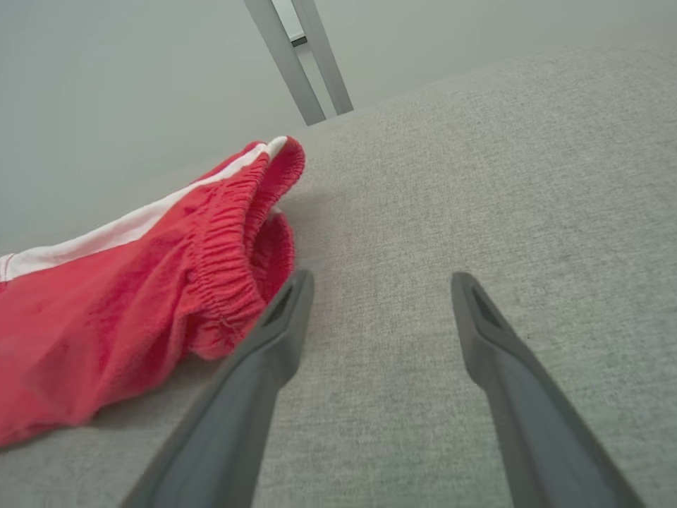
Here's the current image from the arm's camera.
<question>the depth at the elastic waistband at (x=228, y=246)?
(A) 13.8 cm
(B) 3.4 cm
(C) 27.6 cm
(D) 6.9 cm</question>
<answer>(A)</answer>
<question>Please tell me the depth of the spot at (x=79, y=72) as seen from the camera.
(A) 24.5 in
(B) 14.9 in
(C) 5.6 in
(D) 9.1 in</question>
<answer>(A)</answer>
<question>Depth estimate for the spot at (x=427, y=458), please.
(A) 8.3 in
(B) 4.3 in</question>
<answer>(B)</answer>
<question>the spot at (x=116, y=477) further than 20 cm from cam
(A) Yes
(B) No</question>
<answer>(B)</answer>
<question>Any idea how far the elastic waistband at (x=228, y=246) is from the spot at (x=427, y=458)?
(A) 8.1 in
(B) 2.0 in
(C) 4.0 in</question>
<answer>(C)</answer>
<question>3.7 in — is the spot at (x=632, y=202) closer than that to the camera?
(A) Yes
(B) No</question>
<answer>(B)</answer>
